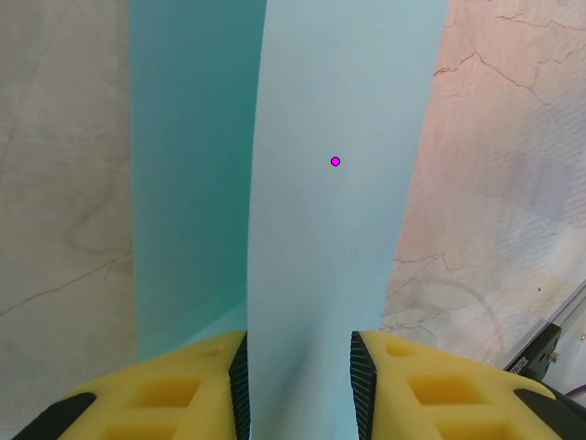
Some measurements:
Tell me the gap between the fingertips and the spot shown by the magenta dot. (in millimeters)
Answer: 47
